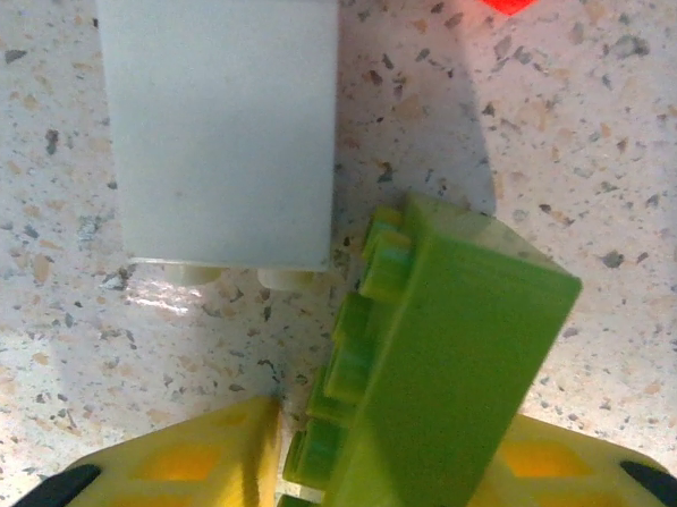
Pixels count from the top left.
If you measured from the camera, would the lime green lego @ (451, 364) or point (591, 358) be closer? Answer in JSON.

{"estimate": "lime green lego @ (451, 364)"}

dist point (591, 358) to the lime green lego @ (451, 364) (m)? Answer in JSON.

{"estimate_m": 0.052}

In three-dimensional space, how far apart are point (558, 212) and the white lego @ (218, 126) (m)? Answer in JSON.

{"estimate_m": 0.060}

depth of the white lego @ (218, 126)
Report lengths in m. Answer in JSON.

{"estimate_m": 0.062}

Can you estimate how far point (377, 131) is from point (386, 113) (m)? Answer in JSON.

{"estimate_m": 0.003}

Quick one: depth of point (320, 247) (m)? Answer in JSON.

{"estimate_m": 0.067}

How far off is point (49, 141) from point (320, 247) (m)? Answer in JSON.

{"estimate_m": 0.053}

